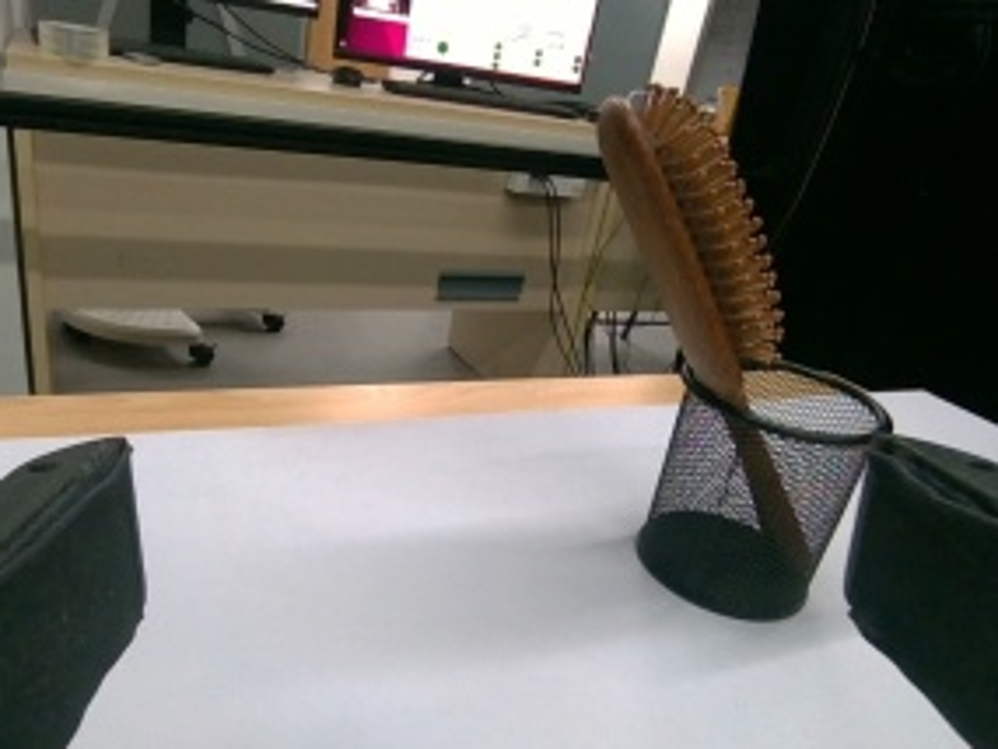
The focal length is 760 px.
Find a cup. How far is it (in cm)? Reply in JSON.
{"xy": [768, 456], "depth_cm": 31.1}
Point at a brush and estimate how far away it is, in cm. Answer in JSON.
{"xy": [663, 148], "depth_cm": 27.5}
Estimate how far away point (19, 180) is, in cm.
123.4
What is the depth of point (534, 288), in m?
1.715
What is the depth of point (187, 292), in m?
1.457
